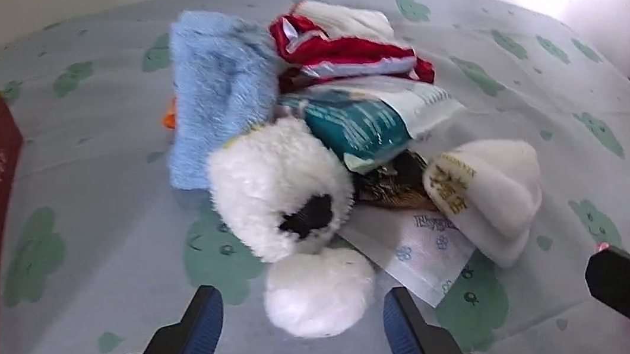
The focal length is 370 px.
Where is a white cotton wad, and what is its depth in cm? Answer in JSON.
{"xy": [316, 295], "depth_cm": 13.7}
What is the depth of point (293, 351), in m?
0.15
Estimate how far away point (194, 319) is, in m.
0.09
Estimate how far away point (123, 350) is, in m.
0.15
